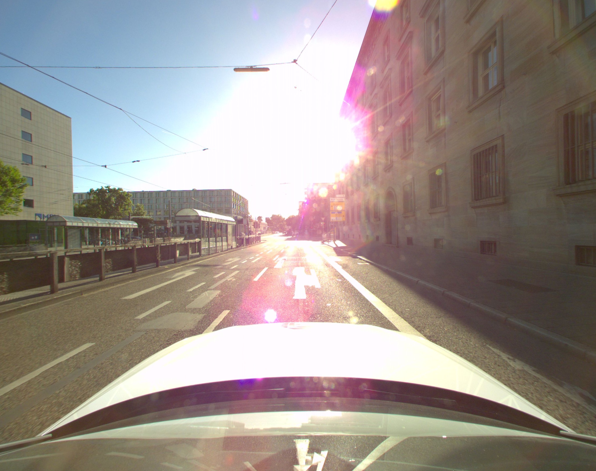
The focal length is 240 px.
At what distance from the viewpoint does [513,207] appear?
8.32m

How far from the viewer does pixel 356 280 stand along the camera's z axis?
7.38 m

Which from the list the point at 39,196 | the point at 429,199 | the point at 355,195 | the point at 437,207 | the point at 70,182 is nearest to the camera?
the point at 437,207

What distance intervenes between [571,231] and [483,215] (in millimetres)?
3175

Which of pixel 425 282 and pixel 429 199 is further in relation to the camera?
pixel 429 199

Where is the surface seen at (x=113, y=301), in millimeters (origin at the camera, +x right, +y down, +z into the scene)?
(-4232, 1491, 5500)

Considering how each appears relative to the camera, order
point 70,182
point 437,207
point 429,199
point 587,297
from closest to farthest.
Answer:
point 587,297 < point 437,207 < point 429,199 < point 70,182

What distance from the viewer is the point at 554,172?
6.94 m

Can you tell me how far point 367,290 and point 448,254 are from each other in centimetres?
802

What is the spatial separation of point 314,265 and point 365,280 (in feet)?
11.8

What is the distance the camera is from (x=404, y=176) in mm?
16658

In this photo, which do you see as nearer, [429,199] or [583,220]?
[583,220]

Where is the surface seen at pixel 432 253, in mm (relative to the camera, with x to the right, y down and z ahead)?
(7171, 957, 12825)

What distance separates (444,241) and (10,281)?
50.8 feet

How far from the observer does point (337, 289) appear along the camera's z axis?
6.37 meters

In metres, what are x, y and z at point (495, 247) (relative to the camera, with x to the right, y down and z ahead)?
(7.69, 0.45, 9.35)

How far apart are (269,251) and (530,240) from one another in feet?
51.2

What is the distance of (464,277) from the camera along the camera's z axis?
6.88 m

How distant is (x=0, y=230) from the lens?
32527mm

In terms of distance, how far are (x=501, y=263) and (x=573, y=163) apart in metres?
3.57

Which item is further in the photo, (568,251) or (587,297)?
(568,251)

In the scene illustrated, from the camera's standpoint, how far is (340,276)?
8.19 meters

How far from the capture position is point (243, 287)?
681cm
